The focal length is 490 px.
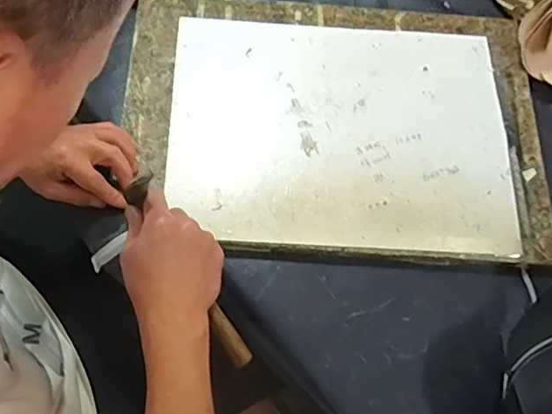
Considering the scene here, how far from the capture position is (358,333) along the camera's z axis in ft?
1.676

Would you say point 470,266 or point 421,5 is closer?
point 470,266

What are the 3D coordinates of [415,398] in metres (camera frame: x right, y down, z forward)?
(0.137, 0.191, 0.496)

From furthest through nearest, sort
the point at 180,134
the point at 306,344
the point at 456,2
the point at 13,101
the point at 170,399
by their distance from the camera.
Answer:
the point at 456,2 > the point at 180,134 > the point at 306,344 > the point at 170,399 > the point at 13,101

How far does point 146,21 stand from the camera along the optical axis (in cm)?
59.8

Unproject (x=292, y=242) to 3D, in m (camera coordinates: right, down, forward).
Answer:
(0.016, 0.038, 0.521)

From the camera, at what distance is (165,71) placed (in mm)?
577

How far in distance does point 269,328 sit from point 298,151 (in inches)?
7.88

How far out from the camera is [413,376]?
50.4 centimetres

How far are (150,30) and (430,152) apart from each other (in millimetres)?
363

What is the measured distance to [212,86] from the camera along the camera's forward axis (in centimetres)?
57.8

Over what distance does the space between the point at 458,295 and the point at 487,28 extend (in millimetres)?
348

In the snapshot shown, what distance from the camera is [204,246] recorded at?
0.407 m

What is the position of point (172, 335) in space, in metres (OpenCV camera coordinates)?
(-0.082, 0.101, 0.373)

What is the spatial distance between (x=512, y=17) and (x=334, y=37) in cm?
24.1

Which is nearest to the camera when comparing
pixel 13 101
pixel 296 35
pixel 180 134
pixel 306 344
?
pixel 13 101

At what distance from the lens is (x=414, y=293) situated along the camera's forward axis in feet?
1.739

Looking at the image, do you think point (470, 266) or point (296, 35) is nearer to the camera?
point (470, 266)

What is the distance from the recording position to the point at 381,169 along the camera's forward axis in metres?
0.567

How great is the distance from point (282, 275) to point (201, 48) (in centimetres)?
29.3

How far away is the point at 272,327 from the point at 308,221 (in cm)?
11.8

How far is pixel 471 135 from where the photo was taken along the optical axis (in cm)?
60.0
